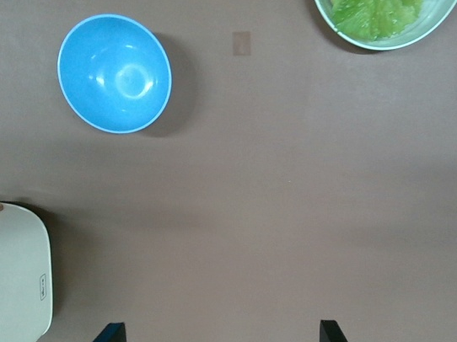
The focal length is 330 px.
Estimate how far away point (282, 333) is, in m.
0.571
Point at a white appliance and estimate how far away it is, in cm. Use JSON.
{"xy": [11, 243], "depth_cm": 41.5}
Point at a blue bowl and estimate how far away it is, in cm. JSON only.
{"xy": [114, 73], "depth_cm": 43.7}
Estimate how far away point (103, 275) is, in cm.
53.1
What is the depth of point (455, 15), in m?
0.431
